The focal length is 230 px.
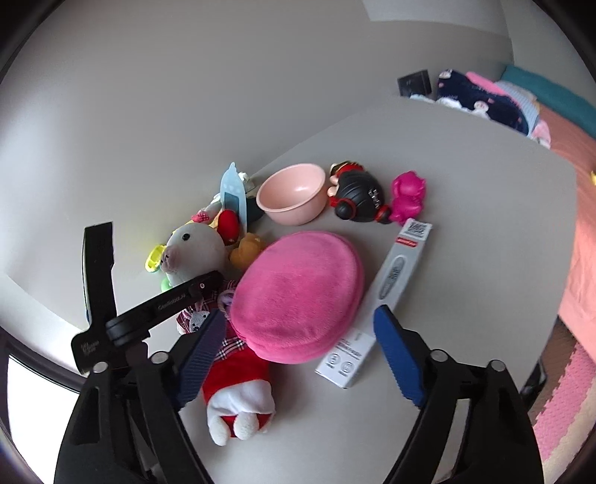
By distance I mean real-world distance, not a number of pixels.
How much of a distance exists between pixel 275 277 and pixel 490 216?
9.69 inches

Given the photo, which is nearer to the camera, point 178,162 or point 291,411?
point 291,411

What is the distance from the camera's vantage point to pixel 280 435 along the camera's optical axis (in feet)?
0.496

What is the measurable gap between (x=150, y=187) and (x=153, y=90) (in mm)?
168

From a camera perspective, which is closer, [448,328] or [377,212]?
[448,328]

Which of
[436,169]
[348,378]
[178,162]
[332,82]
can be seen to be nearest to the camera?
[348,378]

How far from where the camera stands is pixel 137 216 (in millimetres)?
333

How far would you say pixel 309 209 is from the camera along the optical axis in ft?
0.814

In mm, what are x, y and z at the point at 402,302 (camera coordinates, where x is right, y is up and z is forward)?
(93, -45, 186)

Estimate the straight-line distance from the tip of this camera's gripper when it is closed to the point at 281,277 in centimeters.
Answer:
5.8

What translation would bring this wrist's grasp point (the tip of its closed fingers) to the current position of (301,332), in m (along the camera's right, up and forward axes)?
(0.001, -0.017, 0.015)

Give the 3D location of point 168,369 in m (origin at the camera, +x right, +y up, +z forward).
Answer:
(-0.046, -0.042, 0.064)

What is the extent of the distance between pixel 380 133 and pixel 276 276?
0.332 m

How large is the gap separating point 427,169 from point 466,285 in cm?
17.6

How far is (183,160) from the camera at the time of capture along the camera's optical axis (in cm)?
33.2

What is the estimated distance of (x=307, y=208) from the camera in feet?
0.806

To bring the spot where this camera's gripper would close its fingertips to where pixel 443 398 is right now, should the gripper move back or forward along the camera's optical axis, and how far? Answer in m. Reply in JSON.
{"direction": "back", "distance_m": 0.081}

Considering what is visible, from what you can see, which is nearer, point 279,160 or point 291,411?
point 291,411

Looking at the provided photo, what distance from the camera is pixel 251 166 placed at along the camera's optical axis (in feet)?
1.337

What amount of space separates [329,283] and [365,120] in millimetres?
398

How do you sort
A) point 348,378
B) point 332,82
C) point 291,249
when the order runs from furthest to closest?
point 332,82
point 291,249
point 348,378

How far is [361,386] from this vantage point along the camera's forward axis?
0.158m

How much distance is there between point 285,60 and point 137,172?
12.94 inches

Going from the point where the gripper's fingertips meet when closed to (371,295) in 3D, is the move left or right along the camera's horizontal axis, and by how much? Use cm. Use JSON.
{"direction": "right", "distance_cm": 5.8}

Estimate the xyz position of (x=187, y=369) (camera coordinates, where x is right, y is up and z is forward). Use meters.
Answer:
(-0.040, -0.043, 0.069)

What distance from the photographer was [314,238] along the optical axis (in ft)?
0.672

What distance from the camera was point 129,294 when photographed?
361mm
